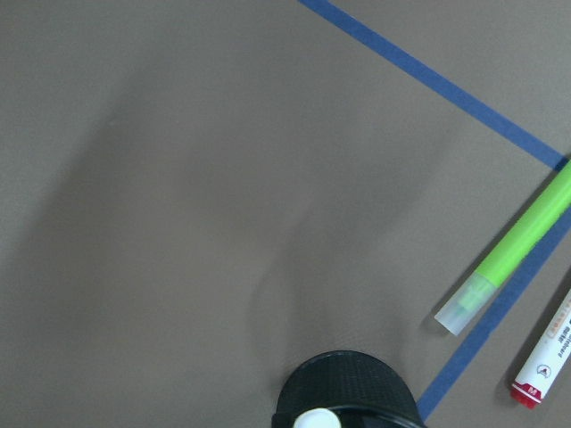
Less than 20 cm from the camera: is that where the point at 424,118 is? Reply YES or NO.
NO
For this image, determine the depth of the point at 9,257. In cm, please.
I'd say 27.0 cm.
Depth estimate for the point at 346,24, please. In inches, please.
It's 10.2 in away.
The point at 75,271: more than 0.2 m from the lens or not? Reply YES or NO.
YES
